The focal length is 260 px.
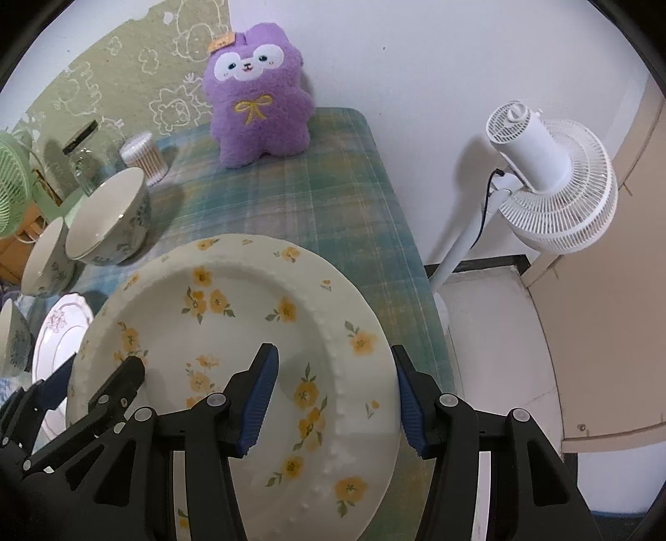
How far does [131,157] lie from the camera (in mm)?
239

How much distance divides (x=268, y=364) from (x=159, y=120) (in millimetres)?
477

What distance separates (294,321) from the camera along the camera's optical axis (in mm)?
125

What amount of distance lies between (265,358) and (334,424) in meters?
0.04

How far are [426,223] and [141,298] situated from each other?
704mm

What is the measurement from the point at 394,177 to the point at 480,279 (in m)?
0.72

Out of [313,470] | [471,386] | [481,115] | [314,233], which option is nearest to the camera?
[313,470]

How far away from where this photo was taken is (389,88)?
33.3cm

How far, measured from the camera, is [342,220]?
0.773 feet

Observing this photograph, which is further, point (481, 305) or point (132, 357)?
point (481, 305)

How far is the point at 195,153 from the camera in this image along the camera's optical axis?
1.037 ft

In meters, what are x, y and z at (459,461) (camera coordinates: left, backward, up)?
(-0.034, -0.049, -0.046)

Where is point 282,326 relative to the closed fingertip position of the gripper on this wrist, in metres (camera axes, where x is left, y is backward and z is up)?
(0.026, -0.001, 0.016)

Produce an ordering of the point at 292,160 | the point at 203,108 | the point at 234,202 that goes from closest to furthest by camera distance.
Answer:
the point at 234,202 < the point at 292,160 < the point at 203,108

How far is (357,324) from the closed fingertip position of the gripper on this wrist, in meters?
0.03

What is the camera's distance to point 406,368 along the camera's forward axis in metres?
0.10

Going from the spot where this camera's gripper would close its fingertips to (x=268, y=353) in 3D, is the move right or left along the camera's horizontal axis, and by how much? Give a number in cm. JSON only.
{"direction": "left", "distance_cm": 2.8}

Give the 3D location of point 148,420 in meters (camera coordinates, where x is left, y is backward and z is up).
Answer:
(0.058, -0.058, -0.043)

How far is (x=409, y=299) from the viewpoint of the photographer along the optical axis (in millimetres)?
197

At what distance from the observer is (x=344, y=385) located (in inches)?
3.80

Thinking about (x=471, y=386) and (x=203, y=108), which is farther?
(x=471, y=386)

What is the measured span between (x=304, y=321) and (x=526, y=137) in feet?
1.25

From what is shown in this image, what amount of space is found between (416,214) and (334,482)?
0.67 metres

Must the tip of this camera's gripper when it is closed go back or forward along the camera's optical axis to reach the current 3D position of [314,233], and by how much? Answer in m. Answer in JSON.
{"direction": "forward", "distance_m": 0.101}

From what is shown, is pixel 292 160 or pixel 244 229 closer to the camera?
pixel 244 229

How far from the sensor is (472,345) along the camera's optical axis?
869 mm

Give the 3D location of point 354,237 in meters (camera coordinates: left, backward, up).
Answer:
(-0.021, -0.226, 0.043)
